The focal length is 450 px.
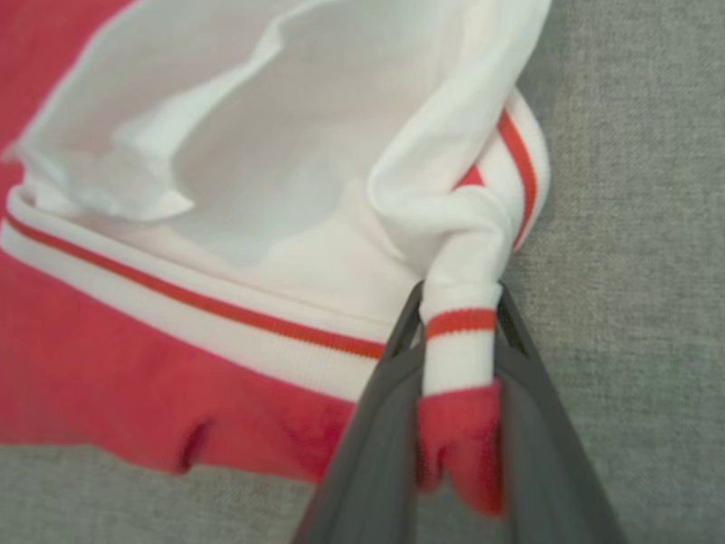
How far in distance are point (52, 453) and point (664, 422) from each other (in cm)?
15.2

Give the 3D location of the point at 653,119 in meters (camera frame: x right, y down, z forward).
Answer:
(0.068, -0.036, 0.092)

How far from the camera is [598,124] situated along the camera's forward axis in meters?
0.10

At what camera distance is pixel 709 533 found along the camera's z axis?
7.5cm

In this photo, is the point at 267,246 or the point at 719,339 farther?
the point at 267,246

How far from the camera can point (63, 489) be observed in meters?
0.13

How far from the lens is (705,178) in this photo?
0.09m

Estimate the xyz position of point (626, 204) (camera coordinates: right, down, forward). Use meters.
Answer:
(0.059, -0.015, 0.091)

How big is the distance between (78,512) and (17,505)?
0.073 ft

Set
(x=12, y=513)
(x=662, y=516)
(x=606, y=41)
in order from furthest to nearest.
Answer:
1. (x=12, y=513)
2. (x=606, y=41)
3. (x=662, y=516)

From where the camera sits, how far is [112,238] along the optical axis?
0.13 metres

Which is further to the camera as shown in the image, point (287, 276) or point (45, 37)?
point (45, 37)

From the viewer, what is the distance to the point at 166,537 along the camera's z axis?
115 millimetres

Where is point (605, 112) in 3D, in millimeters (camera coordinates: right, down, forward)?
(58, -38, 97)

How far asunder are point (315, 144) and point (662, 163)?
0.08 metres

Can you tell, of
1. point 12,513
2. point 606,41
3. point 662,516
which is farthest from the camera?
point 12,513

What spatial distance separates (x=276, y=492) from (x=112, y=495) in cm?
4.6

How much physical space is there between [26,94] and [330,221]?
0.380ft

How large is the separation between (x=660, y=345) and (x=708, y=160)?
1.71 inches

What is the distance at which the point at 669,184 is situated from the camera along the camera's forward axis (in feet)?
0.29

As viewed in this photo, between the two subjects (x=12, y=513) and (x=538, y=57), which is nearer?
(x=538, y=57)

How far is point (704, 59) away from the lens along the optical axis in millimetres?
91

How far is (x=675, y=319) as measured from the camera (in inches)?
3.28
